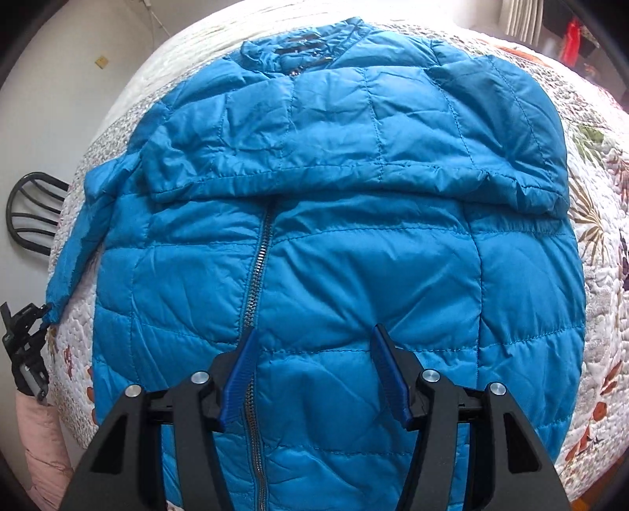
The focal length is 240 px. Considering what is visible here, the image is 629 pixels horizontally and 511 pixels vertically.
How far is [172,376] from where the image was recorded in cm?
14.2

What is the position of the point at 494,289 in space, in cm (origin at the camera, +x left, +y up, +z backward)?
(-9.9, -1.2, -10.6)

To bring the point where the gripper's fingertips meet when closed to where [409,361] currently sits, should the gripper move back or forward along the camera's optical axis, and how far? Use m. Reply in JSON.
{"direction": "back", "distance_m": 0.044}

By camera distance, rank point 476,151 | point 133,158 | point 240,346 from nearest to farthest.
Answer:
point 240,346 → point 476,151 → point 133,158

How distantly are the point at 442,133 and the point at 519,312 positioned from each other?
12.7cm

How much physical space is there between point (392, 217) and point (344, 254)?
0.034 metres

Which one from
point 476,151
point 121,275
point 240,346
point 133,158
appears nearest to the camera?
point 240,346

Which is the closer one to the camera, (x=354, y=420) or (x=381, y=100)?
(x=354, y=420)

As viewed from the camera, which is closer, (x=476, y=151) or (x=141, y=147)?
(x=476, y=151)

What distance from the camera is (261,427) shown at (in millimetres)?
121

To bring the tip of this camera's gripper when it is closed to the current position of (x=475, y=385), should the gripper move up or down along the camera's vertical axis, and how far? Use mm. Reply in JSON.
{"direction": "down", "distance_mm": 27}

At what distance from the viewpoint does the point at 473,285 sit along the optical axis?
0.360ft

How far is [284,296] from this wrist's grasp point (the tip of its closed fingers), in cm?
2.8

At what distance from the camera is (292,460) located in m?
0.114

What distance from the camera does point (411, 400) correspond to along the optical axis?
6.6 centimetres

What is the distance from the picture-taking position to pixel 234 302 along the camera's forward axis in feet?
0.455

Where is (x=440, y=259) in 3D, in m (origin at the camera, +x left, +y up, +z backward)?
(-0.066, 0.004, -0.116)

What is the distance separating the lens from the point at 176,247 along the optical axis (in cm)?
16.3

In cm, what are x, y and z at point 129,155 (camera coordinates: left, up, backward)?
(24.8, 15.0, -22.4)

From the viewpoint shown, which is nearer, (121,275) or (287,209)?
(287,209)

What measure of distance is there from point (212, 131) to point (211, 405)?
0.205 m

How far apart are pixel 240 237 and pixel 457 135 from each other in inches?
6.70

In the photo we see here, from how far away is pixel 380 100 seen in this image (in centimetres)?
14.4

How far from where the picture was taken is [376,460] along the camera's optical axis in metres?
0.103

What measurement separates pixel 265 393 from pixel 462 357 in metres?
0.110

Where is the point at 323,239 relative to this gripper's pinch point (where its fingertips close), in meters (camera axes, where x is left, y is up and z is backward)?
(-0.003, 0.052, -0.005)

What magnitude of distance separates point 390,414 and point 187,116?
29.2cm
